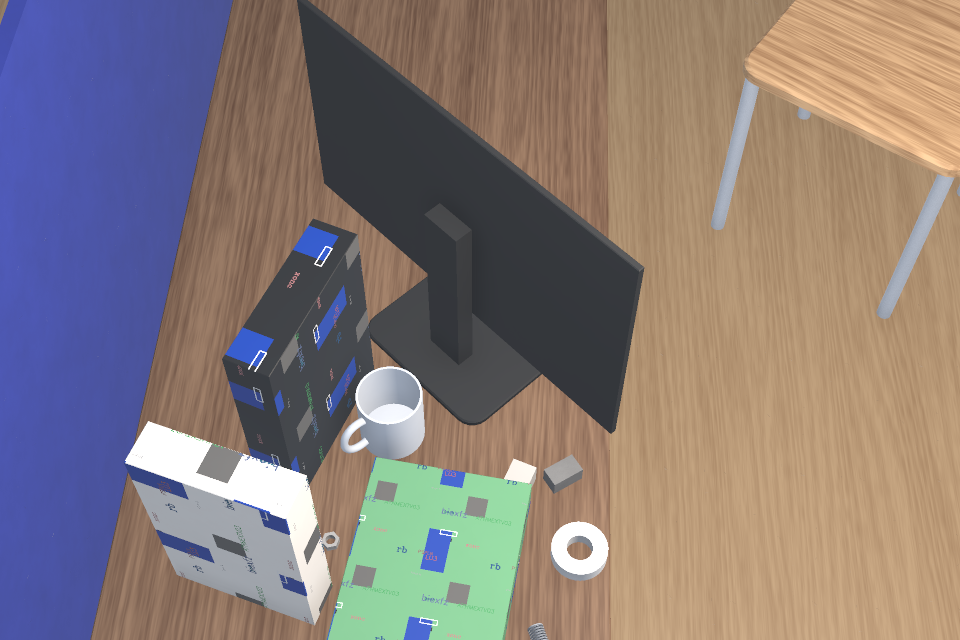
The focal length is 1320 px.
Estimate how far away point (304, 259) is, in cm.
148.5
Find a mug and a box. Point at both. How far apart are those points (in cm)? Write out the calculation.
Mug: pixel (388, 404), depth ≈ 171.9 cm
Box: pixel (233, 521), depth ≈ 137.2 cm
Difference in the image plane ≈ 17.0 cm
Depth difference = 171.9 - 137.2 = 34.7 cm
Distance = sqrt(difference in the image plane^2 + depth difference^2) = sqrt(17.0^2 + 34.7^2) = 38.6 cm
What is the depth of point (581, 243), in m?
1.36
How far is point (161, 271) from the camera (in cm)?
205.3
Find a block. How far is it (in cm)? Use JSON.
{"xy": [562, 474], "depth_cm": 164.0}
